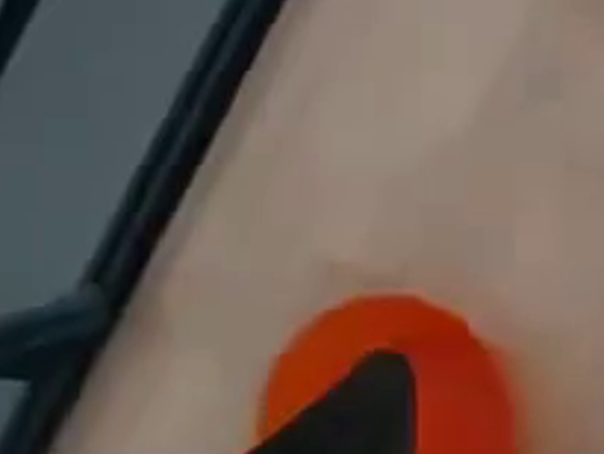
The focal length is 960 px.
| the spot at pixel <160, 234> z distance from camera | 51 centimeters |
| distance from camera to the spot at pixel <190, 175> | 51 centimeters |
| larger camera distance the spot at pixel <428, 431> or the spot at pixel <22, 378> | the spot at pixel <22, 378> |
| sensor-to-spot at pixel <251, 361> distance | 48 centimeters |
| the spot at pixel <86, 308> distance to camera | 49 centimeters |
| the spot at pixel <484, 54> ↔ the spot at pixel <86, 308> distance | 23 centimeters |
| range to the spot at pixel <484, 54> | 45 centimeters |
